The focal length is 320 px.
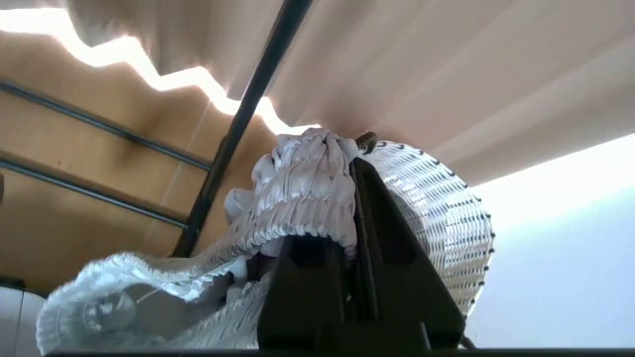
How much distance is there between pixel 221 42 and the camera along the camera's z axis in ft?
2.131

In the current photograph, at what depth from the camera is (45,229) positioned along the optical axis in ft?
2.070

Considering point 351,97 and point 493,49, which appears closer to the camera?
point 493,49

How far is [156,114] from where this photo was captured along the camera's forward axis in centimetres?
74.6

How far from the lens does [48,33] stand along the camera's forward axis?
0.702 m

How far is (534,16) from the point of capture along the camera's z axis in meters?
0.487

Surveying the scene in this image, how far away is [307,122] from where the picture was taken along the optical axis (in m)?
0.882

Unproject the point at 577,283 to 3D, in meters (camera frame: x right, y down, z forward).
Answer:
(0.563, 0.223, 0.687)

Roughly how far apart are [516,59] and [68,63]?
0.919 meters

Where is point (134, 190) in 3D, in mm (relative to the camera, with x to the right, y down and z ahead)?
(-400, 25, 701)

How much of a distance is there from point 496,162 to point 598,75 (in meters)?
0.299

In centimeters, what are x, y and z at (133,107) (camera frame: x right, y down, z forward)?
(-42.0, -16.5, 73.1)

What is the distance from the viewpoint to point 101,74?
72.4 centimetres

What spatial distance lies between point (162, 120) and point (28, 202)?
30.5 centimetres

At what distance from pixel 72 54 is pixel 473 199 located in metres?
0.908

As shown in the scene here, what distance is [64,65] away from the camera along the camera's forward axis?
700 mm

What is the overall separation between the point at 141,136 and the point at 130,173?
8.7cm

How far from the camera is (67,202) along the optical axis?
0.655 m

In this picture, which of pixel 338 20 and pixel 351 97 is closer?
pixel 338 20

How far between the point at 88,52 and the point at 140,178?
0.319 m
